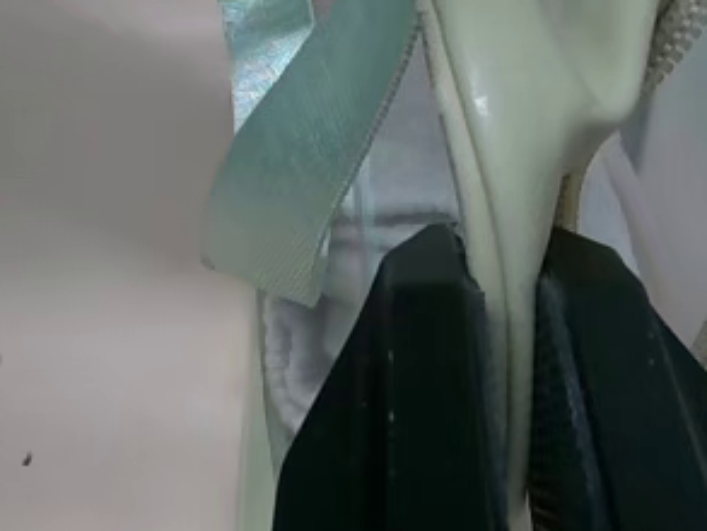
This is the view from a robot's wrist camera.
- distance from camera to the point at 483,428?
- The point at 483,428 appears at a camera distance of 6.6 cm.
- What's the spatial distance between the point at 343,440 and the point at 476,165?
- The direct distance between the point at 343,440 and the point at 476,165 works out to 2.7 cm.
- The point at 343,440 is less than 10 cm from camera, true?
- Yes
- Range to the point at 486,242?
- The z-distance from the camera to the point at 486,242 is 7.9 cm.
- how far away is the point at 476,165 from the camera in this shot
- From the viewpoint of this photo, the point at 476,165 is 8.1 cm away.
